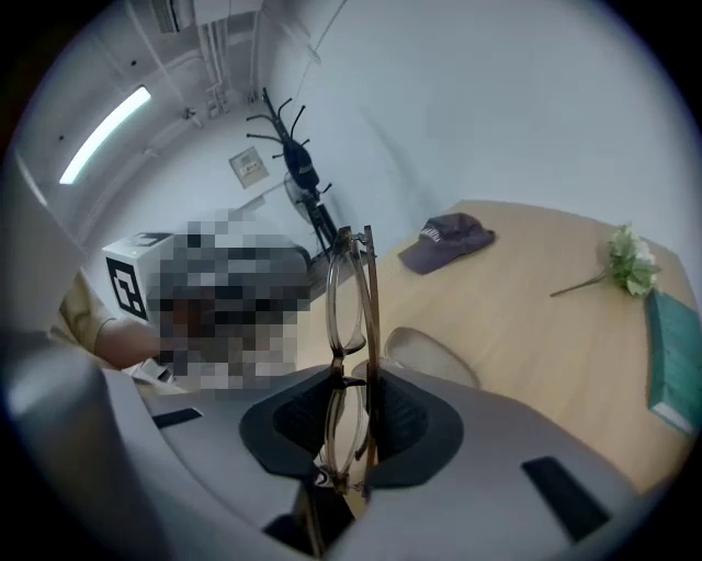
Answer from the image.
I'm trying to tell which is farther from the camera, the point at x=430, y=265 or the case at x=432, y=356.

The point at x=430, y=265.

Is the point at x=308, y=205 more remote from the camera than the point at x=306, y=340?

Yes.

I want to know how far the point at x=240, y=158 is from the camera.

85.2 inches.

